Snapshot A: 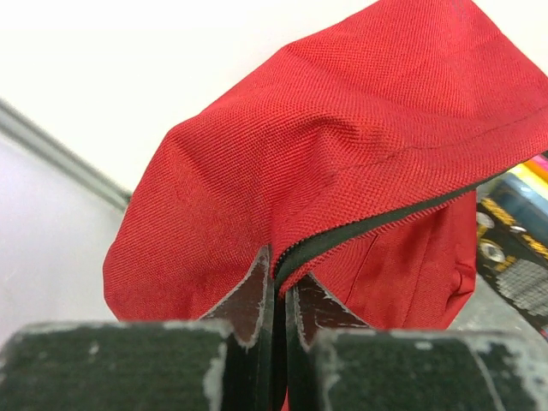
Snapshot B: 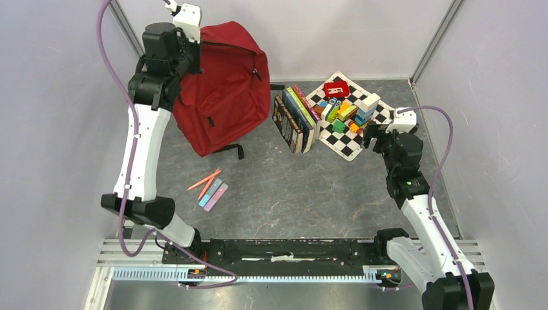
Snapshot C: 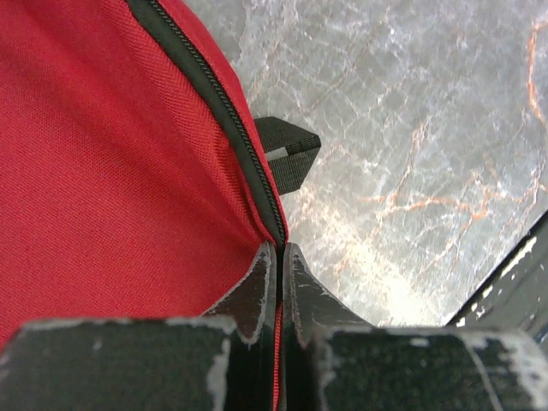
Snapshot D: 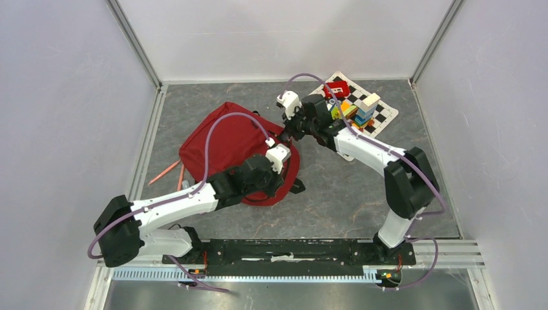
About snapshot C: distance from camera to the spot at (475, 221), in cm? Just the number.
29
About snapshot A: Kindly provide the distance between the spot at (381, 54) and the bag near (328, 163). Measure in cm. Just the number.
7
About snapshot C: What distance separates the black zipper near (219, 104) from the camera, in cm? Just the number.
13
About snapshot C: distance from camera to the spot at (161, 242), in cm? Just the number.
18
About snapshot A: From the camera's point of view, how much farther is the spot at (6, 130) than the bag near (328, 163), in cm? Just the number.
38
